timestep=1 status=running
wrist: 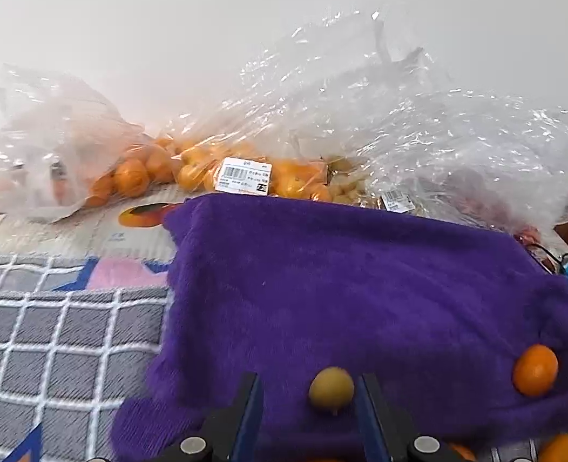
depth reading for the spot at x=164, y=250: 0.265 m
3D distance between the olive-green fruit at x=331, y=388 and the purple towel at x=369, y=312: 0.087 m
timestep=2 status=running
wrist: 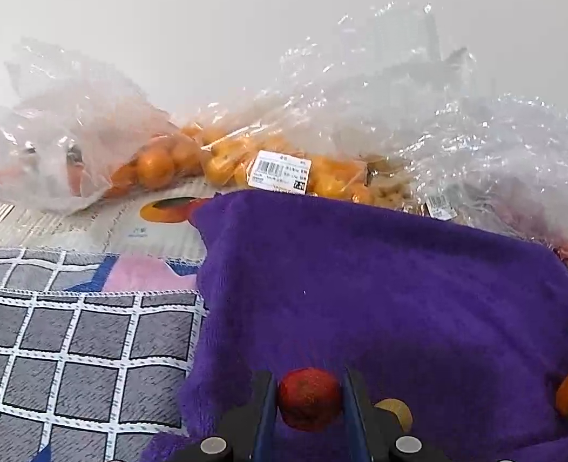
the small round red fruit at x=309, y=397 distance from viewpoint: 0.101 m
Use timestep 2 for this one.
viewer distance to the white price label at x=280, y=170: 0.299 m
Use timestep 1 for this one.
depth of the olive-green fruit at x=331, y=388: 0.160 m
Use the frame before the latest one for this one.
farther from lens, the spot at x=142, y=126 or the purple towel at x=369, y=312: the spot at x=142, y=126
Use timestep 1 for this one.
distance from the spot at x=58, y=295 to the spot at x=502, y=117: 0.403 m
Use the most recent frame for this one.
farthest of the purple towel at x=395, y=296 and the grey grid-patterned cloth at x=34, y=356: the purple towel
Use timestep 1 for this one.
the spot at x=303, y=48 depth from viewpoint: 0.288 m
